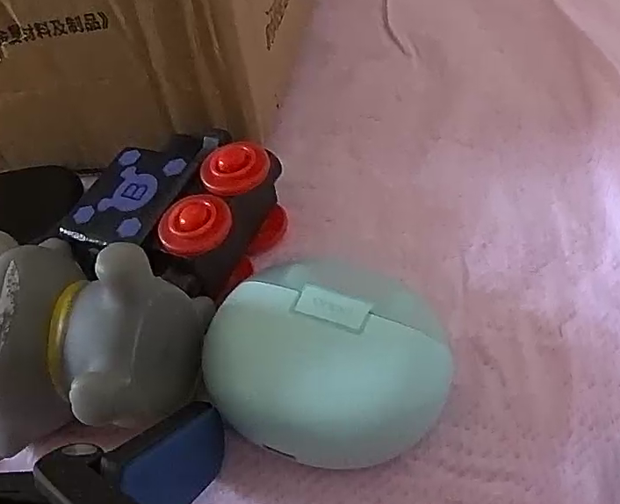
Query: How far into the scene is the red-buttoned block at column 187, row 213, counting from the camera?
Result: The distance from the camera to the red-buttoned block at column 187, row 213 is 0.165 m.
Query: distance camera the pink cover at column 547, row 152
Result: Relative to the camera, the pink cover at column 547, row 152 sits at a depth of 0.201 m.
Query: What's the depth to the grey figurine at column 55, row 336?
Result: The picture puts the grey figurine at column 55, row 336 at a depth of 0.138 m.
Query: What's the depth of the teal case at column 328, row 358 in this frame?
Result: The teal case at column 328, row 358 has a depth from the camera of 0.139 m.
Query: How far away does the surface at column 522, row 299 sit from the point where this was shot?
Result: Seen from the camera, the surface at column 522, row 299 lies at a depth of 0.166 m.
